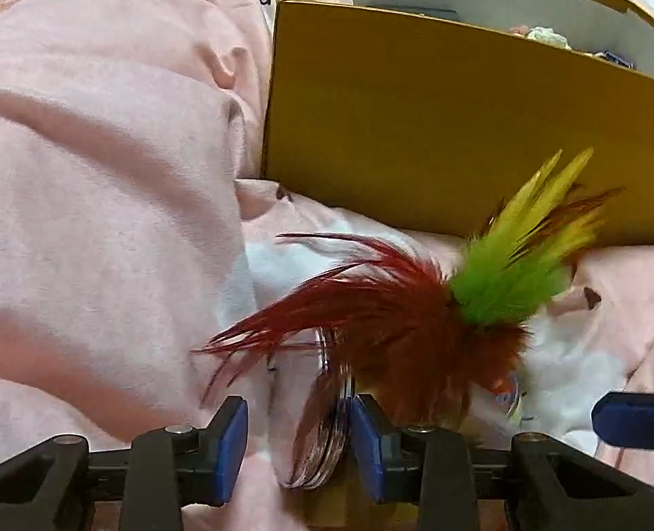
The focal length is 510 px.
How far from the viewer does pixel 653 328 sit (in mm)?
231

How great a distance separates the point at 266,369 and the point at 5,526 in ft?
0.413

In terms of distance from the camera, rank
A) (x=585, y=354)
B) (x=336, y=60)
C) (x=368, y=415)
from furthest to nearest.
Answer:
1. (x=585, y=354)
2. (x=336, y=60)
3. (x=368, y=415)

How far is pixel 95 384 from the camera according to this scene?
5.37 inches

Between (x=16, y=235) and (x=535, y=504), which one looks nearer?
(x=535, y=504)

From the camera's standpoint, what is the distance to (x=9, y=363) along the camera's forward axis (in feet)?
0.386

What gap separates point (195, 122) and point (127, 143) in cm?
3.4

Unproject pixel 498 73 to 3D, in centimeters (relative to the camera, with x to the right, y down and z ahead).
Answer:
(7.4, -8.2, 19.8)

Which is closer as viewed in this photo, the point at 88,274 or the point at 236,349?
the point at 88,274

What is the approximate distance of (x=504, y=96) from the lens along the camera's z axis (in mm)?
206

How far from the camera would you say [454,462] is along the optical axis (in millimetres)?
87

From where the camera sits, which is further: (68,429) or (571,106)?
(571,106)

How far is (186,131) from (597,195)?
0.205m

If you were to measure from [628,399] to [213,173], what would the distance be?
0.163 m

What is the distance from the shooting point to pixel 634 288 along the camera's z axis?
0.806 ft

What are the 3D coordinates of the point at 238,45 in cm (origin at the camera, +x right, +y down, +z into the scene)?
(-5.4, -14.0, 29.8)

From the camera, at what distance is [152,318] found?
0.519ft

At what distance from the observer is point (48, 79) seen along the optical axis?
15.1 centimetres

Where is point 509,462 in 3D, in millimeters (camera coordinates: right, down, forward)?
(36, 38, 90)

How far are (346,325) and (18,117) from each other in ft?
0.424

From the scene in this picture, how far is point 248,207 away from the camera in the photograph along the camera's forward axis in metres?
0.222

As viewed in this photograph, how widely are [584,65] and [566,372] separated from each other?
14.8cm

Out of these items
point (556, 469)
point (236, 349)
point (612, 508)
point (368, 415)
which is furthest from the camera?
point (236, 349)
